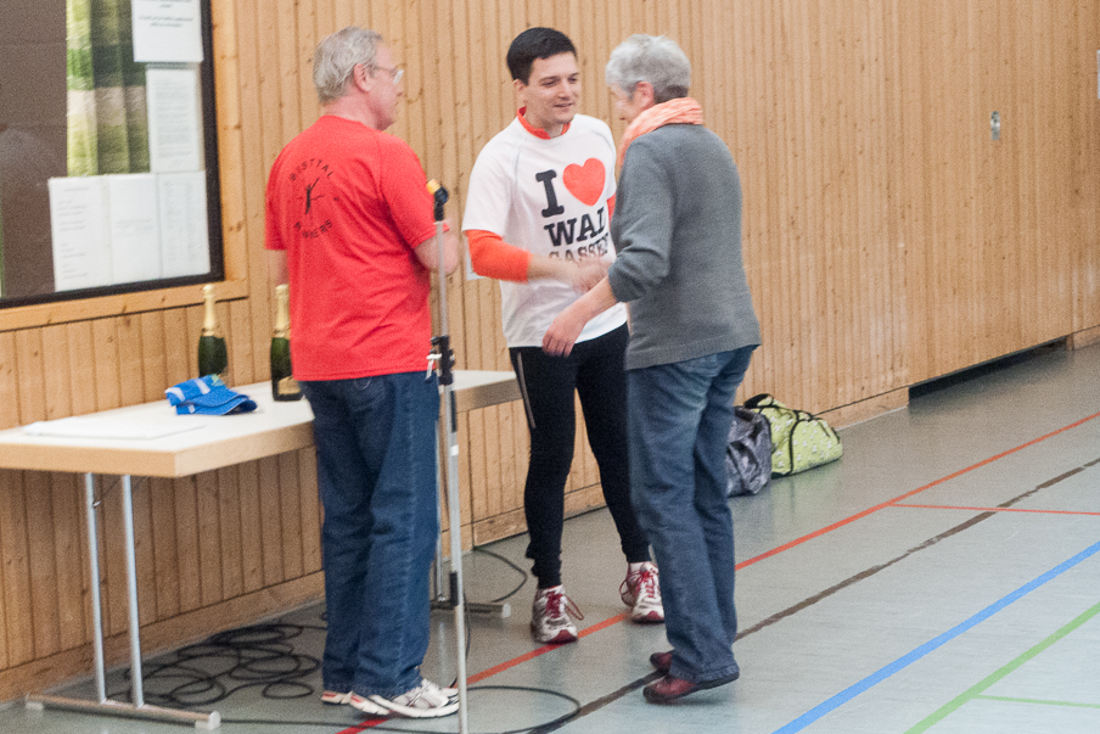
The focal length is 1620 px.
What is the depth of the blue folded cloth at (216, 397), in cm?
413.7
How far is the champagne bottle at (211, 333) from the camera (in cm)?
441.0
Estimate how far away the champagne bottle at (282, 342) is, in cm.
433.2
